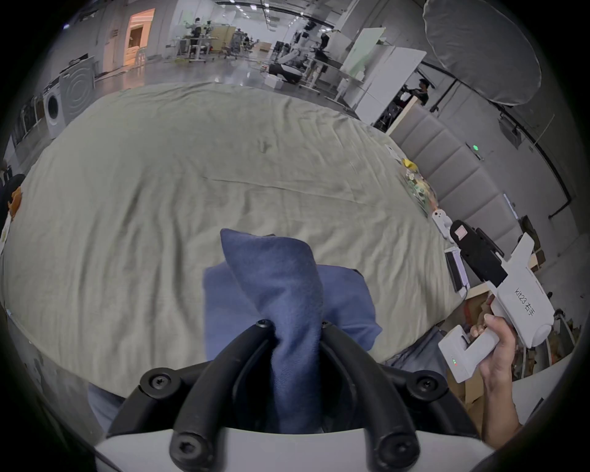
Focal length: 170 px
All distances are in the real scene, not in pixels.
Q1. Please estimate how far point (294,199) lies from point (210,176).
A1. 17.8 cm

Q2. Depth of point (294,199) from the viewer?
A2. 35.6 cm

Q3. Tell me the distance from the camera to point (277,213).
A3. 32.2 cm

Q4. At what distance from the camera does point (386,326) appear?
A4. 28.9 cm

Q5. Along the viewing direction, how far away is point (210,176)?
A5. 30.6 cm

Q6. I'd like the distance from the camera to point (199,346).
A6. 17.4 cm

